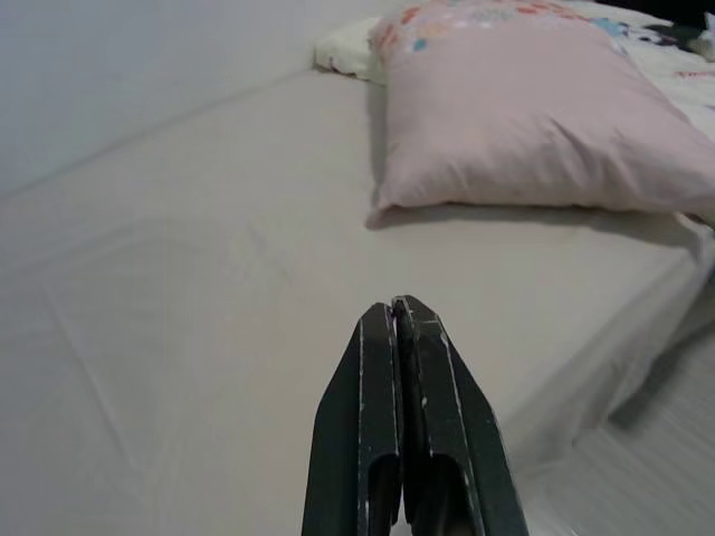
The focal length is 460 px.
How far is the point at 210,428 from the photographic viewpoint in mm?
436

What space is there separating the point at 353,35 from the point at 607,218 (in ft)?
2.252

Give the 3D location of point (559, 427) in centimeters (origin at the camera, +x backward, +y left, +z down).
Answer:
(-47.8, -20.7, 16.7)

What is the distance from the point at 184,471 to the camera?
1.352 feet

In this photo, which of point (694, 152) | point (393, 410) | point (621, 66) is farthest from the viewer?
point (621, 66)

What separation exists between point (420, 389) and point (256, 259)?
0.527 metres

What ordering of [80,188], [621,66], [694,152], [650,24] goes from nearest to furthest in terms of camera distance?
[694,152] < [621,66] < [80,188] < [650,24]

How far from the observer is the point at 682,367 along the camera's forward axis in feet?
2.978

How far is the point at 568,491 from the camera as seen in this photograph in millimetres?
804

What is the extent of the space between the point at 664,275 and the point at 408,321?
1.749 feet

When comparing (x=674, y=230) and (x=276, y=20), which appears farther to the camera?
(x=276, y=20)

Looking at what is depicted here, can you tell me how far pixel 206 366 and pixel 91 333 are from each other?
0.566 ft

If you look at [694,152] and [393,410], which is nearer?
[393,410]

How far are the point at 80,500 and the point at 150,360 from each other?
143 mm

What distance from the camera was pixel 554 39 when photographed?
61.5 centimetres

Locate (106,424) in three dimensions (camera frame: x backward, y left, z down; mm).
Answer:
(-455, 256, 157)

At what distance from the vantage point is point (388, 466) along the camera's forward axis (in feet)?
0.219

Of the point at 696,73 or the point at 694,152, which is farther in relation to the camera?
the point at 696,73

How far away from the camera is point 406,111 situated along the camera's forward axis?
0.587 m

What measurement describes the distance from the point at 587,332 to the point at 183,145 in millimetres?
717

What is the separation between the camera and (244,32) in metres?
0.883

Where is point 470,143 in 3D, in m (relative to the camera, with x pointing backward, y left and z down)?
(-0.519, -0.124, -0.142)

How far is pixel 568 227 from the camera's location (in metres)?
0.546
